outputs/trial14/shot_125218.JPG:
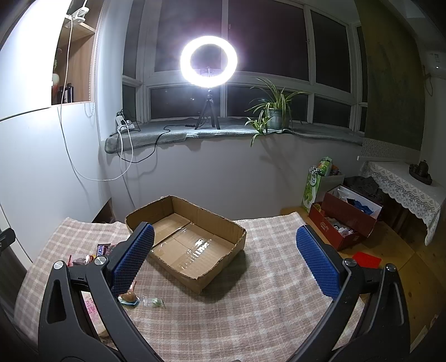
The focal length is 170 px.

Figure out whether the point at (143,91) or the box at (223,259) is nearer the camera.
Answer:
the box at (223,259)
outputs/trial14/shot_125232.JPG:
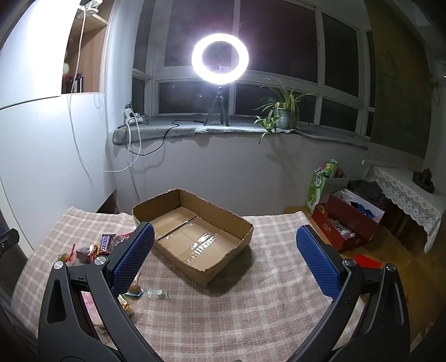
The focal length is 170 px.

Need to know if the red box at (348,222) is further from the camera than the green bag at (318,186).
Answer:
no
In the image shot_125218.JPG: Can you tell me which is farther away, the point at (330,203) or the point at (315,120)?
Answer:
the point at (315,120)
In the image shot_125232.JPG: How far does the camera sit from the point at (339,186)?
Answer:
80.6 cm
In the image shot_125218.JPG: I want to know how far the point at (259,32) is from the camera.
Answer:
117.4 cm
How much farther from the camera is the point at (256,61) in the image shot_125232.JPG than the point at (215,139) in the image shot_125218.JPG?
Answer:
51.4 cm
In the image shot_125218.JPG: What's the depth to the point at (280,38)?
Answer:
120.9 cm
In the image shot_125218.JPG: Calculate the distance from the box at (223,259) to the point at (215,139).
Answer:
58.2 cm
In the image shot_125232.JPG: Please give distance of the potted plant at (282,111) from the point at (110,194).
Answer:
95.6 cm
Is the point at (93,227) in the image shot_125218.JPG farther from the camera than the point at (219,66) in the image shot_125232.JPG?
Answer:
no
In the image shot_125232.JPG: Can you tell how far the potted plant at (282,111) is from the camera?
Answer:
71.3 cm
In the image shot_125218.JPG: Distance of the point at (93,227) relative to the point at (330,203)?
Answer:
96.6 cm
